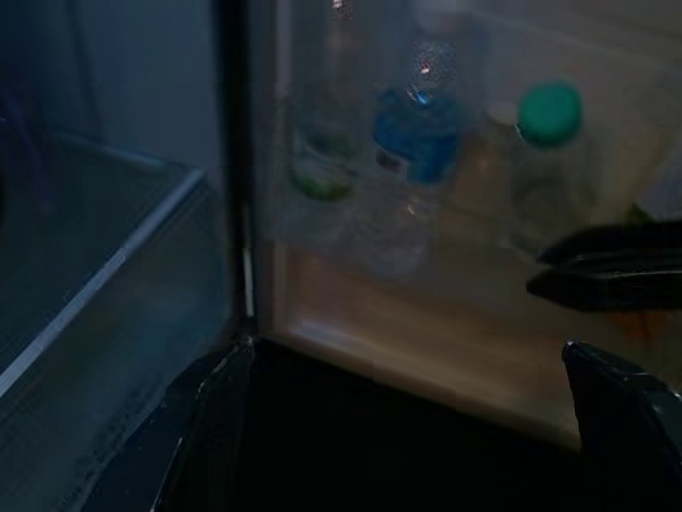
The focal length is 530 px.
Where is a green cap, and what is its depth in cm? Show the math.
Pixel: (549, 119)
Endpoints: (519, 115), (581, 115)
Size in pixels = 581 - 519 = 62 px
Physical size ≈ 3.0 cm
Depth = focal length * physical size / size in pixels = 530 * 3.0 / 62 = 25.6 cm
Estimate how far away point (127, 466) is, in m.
0.07
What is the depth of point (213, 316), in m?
0.63
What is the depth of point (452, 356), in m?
0.62
